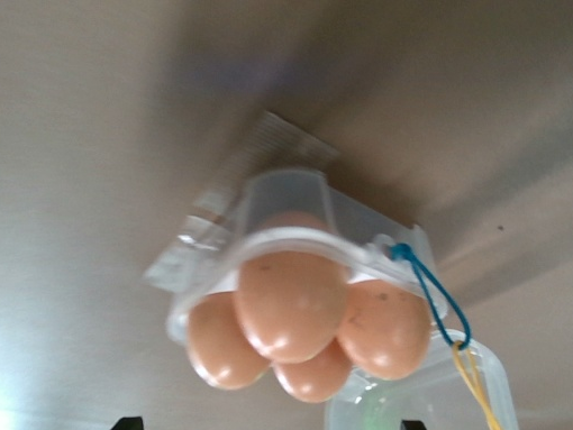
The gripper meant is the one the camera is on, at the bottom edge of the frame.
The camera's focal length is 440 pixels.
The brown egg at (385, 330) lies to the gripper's right.
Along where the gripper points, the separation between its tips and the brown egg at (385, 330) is 0.013 metres.
